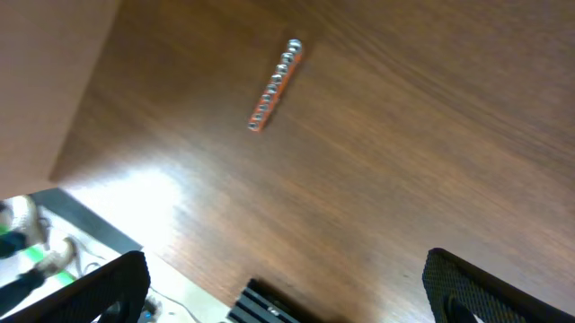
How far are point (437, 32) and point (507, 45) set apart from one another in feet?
0.250

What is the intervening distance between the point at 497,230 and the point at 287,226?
0.835 feet

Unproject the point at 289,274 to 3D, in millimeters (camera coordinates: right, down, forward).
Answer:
(2, 153, 399)

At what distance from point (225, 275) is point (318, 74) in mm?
305

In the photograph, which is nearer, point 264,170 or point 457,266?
point 457,266

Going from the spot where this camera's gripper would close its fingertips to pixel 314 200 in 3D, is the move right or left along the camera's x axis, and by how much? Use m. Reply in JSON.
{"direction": "right", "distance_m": 0.035}

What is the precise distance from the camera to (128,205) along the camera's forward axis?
434mm

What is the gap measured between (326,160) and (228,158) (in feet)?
0.432

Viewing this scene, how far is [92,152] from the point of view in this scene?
17.13 inches

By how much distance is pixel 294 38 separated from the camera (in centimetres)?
36.3

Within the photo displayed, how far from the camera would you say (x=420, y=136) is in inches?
13.73

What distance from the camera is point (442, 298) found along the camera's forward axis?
0.085 m

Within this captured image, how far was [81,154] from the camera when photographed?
43.9 cm

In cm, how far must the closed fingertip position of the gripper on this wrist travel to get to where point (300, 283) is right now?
33.1

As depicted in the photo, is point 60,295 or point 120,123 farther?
point 120,123

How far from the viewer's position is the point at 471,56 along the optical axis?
12.98 inches

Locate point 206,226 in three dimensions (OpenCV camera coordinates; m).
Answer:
(-0.117, 0.092, 0.414)

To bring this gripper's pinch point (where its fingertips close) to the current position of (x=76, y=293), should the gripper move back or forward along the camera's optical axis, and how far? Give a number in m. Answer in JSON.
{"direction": "back", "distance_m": 0.030}

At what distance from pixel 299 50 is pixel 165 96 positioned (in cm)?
19.6

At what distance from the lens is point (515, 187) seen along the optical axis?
0.336m

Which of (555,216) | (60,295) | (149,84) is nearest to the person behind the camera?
(60,295)

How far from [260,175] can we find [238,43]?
174 mm

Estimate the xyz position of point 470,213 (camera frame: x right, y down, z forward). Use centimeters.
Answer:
(21.9, 6.2, 34.8)

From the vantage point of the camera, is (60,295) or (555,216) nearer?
(60,295)

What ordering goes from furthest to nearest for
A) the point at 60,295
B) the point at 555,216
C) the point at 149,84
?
the point at 149,84, the point at 555,216, the point at 60,295

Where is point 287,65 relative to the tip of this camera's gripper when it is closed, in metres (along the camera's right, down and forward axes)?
(-0.001, -0.150, 0.254)

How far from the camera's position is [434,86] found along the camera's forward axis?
1.116 feet
